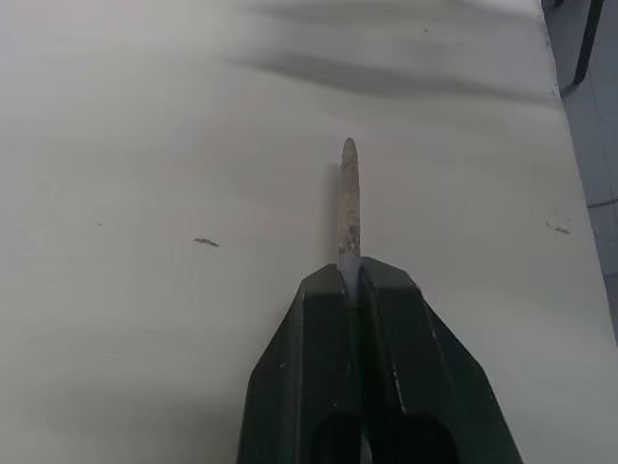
1. am i right that point (x=530, y=332) is further from camera than point (x=418, y=186)
Return JSON.
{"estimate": false}
2. Work out how far point (x=559, y=440) is from the camera's viewpoint. [mm] Return JSON.
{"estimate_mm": 95}
3. Less than 40 millimeters between the lens and point (x=88, y=461)? Return JSON.
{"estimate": false}
